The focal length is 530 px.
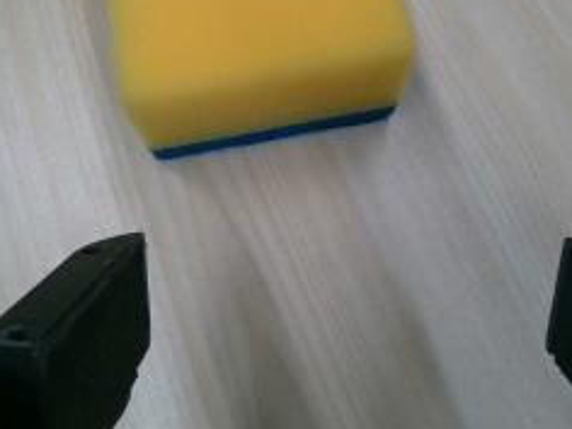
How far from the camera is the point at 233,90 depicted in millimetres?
123

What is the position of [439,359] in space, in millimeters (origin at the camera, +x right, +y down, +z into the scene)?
(40, 37, 134)

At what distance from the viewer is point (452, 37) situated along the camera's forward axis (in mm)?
159

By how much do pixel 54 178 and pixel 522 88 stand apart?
138mm

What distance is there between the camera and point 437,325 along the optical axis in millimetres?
136

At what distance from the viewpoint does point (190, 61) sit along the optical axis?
0.394 ft

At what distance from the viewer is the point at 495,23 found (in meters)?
0.160

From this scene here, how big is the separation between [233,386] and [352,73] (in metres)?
0.083

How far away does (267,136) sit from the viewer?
14.8cm

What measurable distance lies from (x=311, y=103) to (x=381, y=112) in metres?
0.024

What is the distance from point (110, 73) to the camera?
0.518 ft

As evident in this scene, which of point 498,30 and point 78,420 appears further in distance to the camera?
point 498,30

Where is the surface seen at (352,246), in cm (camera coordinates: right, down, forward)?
(1.8, 0.9, 14.3)

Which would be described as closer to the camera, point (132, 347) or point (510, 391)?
point (132, 347)

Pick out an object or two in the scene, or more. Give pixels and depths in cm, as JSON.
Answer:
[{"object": "sponge", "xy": [253, 30], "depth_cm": 12.2}]

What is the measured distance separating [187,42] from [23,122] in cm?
6.4

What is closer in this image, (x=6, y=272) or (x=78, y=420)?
(x=78, y=420)

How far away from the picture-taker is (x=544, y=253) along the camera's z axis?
0.141m
